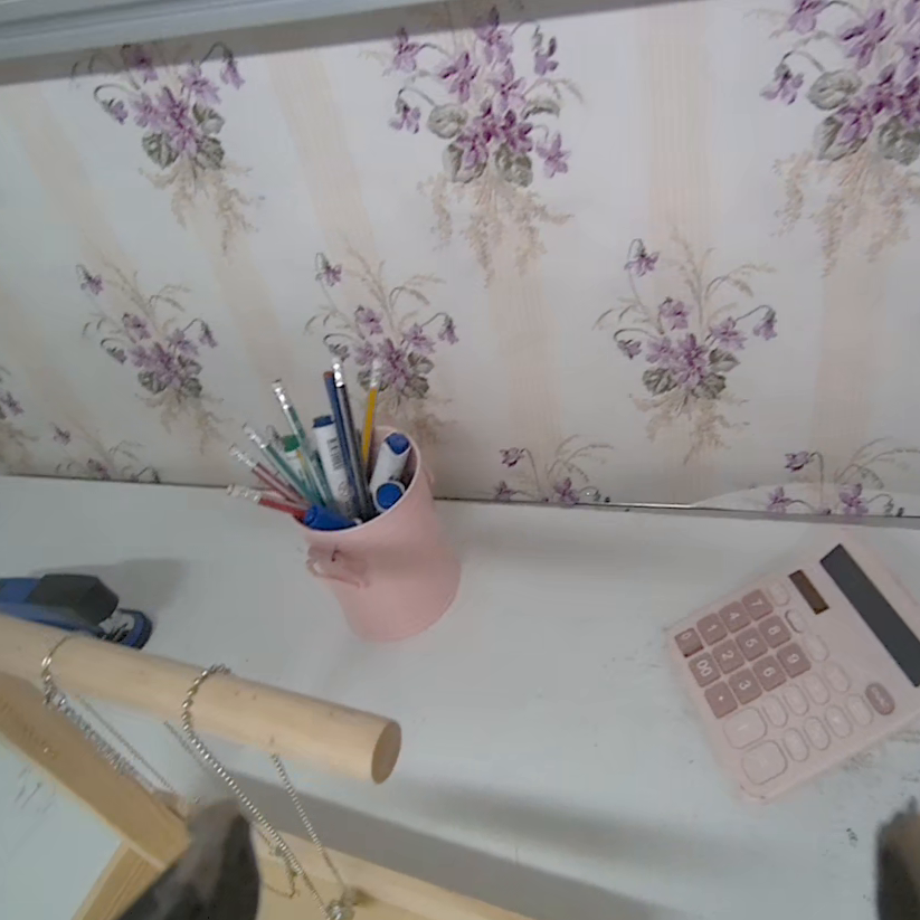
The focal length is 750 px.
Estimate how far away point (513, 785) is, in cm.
46.0
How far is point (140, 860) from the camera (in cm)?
43.8
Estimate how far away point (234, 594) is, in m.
0.602
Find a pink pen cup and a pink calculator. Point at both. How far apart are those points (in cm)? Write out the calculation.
Pink pen cup: at (391, 571), depth ≈ 50.7 cm
Pink calculator: at (808, 660), depth ≈ 46.6 cm
Offset in the image plane ≈ 27.0 cm
Depth offset = 50.7 - 46.6 = 4.1 cm
Distance = √(offset in the image plane² + depth offset²) = √(27.0² + 4.1²) = 27.3 cm
